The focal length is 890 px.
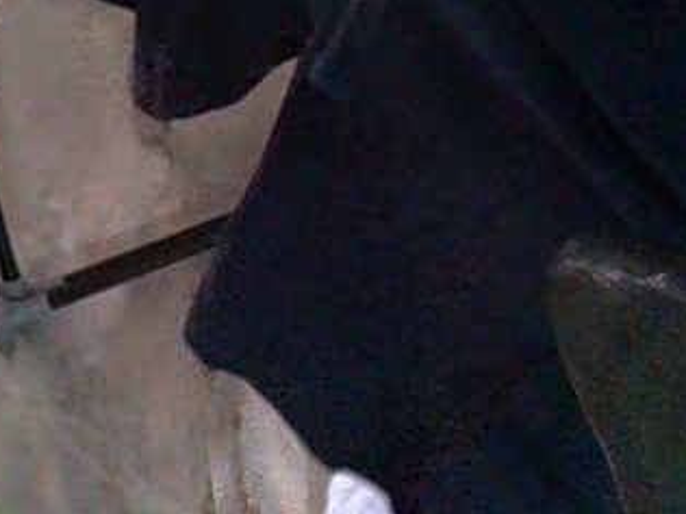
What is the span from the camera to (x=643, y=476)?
0.287 ft

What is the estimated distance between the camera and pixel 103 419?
0.778 meters

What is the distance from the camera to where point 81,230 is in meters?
0.868

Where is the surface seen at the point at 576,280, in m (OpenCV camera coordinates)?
(0.025, 0.002, 0.100)

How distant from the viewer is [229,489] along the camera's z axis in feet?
2.536

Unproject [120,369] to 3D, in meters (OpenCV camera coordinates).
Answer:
(-0.206, 0.105, 0.806)

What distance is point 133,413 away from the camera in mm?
788

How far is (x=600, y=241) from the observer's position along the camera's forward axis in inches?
3.90

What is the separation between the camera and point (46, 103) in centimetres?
94.4

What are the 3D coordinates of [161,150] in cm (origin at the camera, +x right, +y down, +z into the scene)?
(-19.7, -11.6, 94.3)

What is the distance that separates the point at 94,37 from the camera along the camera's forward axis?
1.010 metres

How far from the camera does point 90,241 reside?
86.3cm
